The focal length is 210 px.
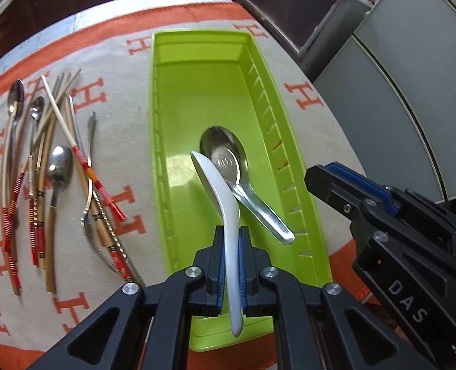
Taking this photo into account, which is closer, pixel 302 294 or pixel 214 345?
pixel 302 294

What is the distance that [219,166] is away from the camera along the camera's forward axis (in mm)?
184

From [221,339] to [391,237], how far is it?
12.5 cm

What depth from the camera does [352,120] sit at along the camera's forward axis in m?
0.55

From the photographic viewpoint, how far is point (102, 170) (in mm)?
169

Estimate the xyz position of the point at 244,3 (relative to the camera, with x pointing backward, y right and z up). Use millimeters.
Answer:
(-710, 71, 889)

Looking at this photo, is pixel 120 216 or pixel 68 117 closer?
pixel 120 216

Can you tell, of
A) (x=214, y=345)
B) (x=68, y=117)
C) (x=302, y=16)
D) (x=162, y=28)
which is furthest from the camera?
(x=302, y=16)

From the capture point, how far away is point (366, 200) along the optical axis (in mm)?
86

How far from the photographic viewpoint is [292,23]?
55.8cm

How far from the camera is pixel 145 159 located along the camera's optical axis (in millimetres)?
182

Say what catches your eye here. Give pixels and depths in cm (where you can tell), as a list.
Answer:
- orange-and-beige cloth [304,100]: 24.4 cm
- fork [88,226]: 15.3 cm
- metal soup spoon [234,173]: 18.1 cm
- white ceramic spoon [220,196]
- long lime-green tray [168,132]: 19.1 cm

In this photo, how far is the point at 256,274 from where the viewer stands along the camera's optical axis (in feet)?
0.26

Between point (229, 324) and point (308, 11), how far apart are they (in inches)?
32.53

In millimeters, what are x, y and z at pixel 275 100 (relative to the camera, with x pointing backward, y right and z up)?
(-180, 45, 80)

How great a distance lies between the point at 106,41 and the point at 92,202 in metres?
0.24

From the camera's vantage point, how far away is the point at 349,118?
1.826 ft

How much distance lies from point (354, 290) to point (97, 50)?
46.2cm
